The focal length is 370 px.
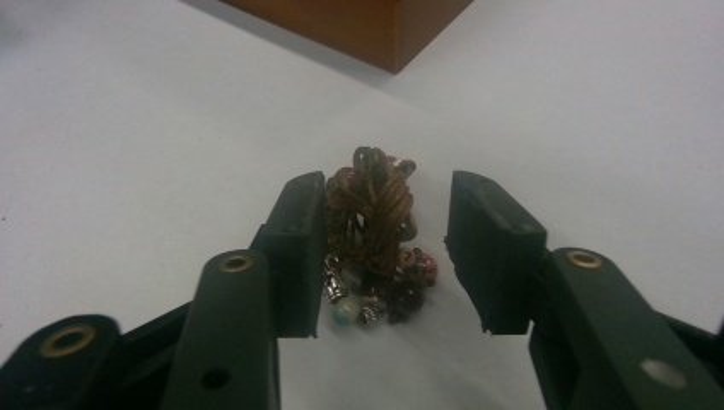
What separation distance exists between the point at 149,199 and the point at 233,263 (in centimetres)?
9.7

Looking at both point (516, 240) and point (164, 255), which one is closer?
point (516, 240)

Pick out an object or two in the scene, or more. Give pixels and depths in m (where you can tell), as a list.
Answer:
- white table (128,146): 0.163 m
- brown wooden box (376,26): 0.160 m
- coiled brown cord bracelet (373,214)

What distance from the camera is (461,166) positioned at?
145 millimetres

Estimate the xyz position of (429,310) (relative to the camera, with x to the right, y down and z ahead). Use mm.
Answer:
(22, 33, 116)

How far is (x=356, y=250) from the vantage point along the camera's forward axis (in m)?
0.110

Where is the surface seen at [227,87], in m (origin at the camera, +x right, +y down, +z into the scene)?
(-0.064, -0.057, 0.179)

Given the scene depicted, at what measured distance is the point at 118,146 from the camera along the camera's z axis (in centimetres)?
16.4

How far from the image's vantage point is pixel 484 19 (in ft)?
0.638

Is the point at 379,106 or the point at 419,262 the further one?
the point at 379,106

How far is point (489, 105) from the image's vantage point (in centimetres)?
16.1

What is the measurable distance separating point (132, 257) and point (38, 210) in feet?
0.169

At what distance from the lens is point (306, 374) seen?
10.8 centimetres

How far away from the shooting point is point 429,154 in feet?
0.489

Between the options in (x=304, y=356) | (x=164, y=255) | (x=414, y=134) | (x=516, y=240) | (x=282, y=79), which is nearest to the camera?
(x=516, y=240)

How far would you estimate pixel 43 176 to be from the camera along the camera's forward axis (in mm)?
157

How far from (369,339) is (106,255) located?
0.329 ft

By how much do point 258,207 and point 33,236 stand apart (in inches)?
3.44
